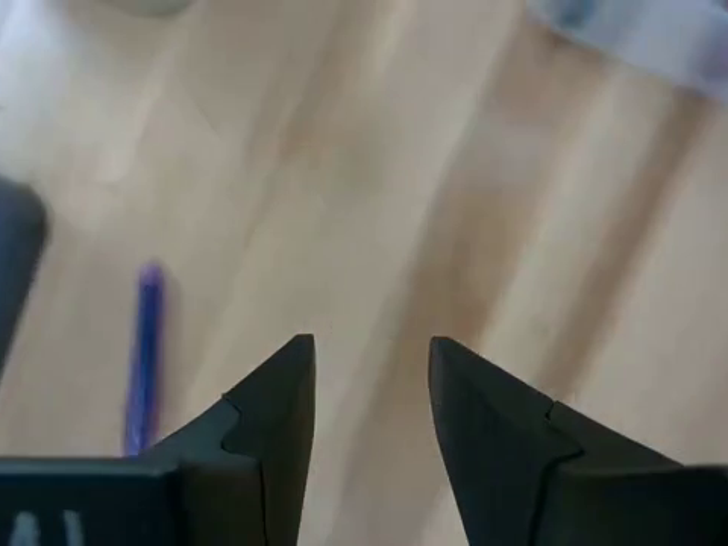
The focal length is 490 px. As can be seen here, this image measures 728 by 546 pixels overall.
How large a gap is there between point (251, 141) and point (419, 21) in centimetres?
8.7

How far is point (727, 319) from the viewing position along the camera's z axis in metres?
0.20

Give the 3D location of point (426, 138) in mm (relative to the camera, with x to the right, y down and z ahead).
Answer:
(26, -56, 209)

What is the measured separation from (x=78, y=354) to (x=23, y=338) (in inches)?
1.11

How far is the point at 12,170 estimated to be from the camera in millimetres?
219

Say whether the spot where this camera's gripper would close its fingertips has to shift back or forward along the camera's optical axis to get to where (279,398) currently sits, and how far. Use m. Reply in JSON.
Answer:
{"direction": "back", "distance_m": 0.036}

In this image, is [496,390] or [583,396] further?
[583,396]

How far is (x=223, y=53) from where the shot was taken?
0.702ft

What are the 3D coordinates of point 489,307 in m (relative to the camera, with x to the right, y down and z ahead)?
(0.052, 0.014, 0.207)

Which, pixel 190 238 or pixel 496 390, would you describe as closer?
pixel 496 390

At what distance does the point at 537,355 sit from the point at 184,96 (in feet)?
0.62

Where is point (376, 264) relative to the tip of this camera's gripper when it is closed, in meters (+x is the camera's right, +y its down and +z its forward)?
(0.001, -0.024, 0.100)

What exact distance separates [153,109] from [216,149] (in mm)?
35

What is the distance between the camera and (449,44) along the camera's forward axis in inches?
8.19

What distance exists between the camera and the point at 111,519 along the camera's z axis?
0.112 ft

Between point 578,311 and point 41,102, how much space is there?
256 millimetres

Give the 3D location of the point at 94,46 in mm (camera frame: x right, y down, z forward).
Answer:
(-123, -104, 217)

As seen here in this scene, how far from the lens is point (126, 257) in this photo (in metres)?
0.22

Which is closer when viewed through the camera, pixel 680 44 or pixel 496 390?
pixel 496 390

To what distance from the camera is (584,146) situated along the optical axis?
0.672 ft

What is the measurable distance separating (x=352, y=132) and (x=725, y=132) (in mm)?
149

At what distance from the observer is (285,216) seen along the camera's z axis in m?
0.21

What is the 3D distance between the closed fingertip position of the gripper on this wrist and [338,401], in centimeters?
10.8

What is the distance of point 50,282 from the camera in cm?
21.8

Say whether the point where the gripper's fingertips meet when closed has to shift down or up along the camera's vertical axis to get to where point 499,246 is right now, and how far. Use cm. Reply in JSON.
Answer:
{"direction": "up", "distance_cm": 3.1}
